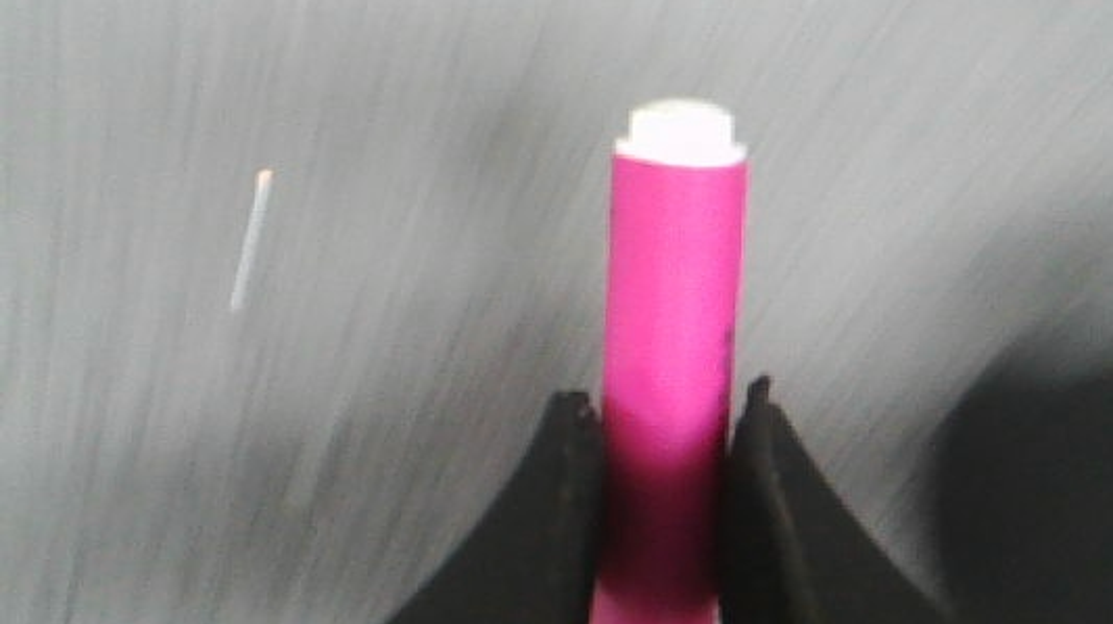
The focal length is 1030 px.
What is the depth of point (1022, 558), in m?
0.181
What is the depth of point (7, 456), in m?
0.170
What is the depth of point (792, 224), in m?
0.221
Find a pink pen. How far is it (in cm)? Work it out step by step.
Location: (679, 163)
Edges: (602, 410), (727, 417)
Span in the image = sqrt((727 - 602)**2 + (417 - 410)**2) = 125 px
True span ~ 1.3 cm
Depth = focal length * true span / span in the image = 1030 * 1.3 / 125 = 10.7 cm
